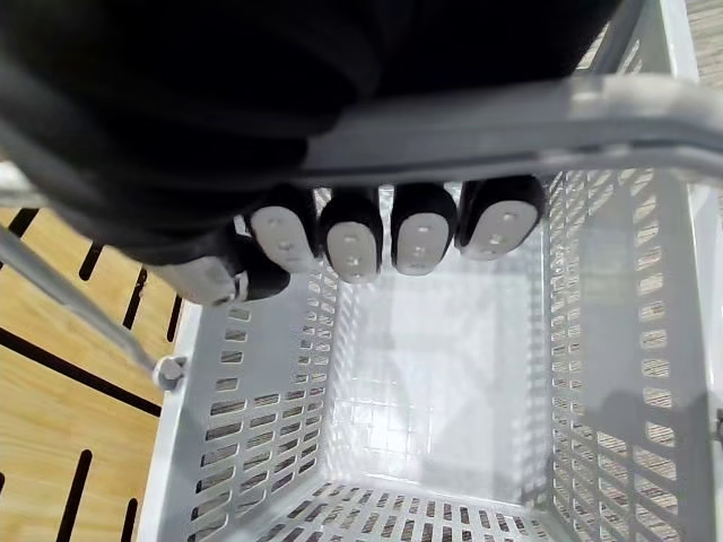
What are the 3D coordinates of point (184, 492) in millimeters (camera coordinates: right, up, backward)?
(-89, -111, -181)

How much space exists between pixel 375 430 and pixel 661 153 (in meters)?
0.33

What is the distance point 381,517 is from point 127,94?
0.30m

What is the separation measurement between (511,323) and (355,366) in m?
0.16

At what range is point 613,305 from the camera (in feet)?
0.60

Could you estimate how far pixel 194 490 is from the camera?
0.618 feet

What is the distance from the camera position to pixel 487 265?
33.9cm

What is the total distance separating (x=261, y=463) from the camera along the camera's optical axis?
0.24 metres

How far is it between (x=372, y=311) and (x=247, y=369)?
161mm

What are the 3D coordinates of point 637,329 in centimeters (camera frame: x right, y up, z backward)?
(13.6, -2.1, -16.2)

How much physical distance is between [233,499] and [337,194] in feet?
0.73

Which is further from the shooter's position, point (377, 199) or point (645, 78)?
point (377, 199)

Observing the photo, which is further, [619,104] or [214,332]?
[214,332]

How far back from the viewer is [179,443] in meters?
0.18

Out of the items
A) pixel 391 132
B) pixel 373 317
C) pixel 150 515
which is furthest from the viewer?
pixel 373 317

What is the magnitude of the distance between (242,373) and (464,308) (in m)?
0.22

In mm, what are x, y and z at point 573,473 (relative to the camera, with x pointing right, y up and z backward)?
(159, -136, -245)

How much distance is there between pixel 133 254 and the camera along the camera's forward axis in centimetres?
7.0

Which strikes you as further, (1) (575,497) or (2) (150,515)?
(1) (575,497)

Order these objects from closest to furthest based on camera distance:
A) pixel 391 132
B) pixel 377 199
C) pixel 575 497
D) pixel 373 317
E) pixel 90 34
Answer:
pixel 90 34
pixel 391 132
pixel 377 199
pixel 575 497
pixel 373 317

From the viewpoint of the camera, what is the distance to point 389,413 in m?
0.34

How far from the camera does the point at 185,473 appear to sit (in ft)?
0.59

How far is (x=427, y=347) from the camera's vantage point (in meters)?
0.34
